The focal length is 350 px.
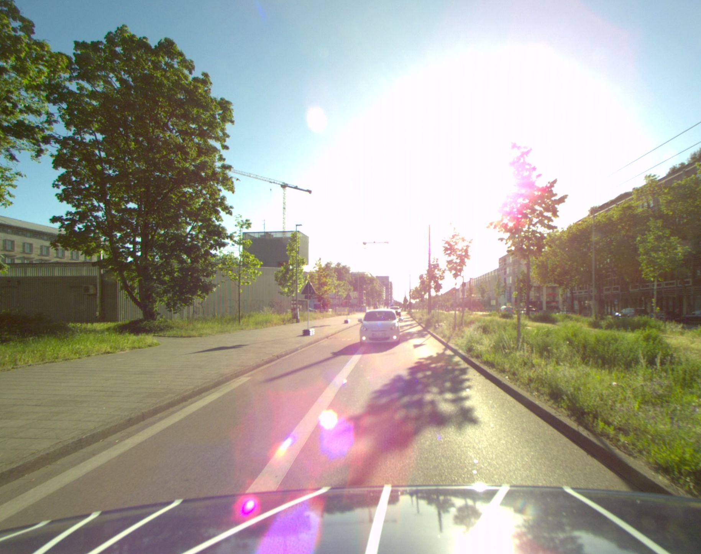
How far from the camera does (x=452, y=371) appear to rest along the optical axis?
27.0 ft

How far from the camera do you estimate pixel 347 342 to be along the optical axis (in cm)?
1648

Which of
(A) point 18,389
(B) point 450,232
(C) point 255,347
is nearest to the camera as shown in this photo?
(A) point 18,389

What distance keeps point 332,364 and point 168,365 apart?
448cm

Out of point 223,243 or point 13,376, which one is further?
point 223,243

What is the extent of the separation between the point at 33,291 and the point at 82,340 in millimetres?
17322

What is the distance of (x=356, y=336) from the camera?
19623 mm

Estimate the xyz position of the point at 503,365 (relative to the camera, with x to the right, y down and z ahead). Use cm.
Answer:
(374, 213, 792)

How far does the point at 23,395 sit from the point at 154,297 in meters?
17.5

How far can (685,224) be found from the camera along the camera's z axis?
34778 mm

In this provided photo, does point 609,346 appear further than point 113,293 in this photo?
No

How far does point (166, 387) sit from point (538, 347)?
8.68 metres

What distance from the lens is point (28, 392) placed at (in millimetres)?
6962

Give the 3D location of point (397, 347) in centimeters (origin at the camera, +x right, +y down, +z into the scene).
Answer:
(197, 286, 1377)

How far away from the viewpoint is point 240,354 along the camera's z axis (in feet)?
39.9

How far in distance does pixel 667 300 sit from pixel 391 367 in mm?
64798

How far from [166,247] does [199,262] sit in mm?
2011

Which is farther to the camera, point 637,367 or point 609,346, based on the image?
point 609,346

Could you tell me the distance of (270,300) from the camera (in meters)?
46.0

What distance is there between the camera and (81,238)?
19700 mm

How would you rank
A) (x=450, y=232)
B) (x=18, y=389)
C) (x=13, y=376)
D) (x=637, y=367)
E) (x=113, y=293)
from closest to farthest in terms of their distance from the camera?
(x=637, y=367) → (x=18, y=389) → (x=13, y=376) → (x=450, y=232) → (x=113, y=293)

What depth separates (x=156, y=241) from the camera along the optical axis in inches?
808

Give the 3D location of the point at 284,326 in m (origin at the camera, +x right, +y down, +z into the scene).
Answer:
(-4.98, 3.93, 27.80)
